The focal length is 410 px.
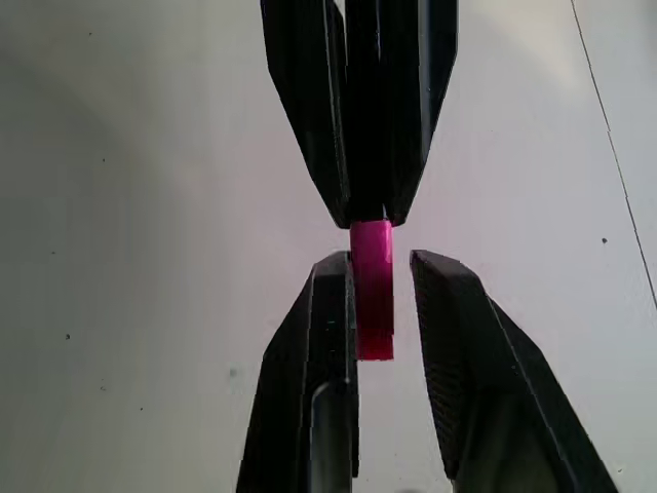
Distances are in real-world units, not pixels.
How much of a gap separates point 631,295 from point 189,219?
0.229 meters

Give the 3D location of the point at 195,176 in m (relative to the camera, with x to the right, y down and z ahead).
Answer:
(-0.054, -0.030, 0.171)

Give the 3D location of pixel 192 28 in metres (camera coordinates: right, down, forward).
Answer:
(-0.060, -0.100, 0.185)

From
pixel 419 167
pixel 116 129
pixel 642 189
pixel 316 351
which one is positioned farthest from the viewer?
pixel 642 189

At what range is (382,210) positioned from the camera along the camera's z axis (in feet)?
0.303

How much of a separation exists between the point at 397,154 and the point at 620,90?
26.2 centimetres

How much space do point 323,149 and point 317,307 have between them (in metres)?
0.033

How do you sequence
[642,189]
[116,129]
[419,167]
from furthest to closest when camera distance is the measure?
1. [642,189]
2. [116,129]
3. [419,167]

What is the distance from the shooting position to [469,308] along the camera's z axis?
69 mm

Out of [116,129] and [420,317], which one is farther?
[116,129]

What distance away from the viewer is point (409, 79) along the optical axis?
0.076 meters

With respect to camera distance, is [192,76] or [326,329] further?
[192,76]

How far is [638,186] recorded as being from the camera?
0.787 ft

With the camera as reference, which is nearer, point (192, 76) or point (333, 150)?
point (333, 150)

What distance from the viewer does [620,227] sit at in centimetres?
22.7

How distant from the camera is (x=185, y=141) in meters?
0.173

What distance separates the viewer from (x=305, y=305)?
0.246ft

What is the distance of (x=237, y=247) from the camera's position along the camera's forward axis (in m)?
0.167

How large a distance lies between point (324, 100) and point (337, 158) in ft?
0.040

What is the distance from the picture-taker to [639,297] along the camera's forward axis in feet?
0.707

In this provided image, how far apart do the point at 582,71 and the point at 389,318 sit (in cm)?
25.7

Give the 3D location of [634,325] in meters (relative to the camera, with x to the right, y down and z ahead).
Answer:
(0.163, 0.041, 0.209)
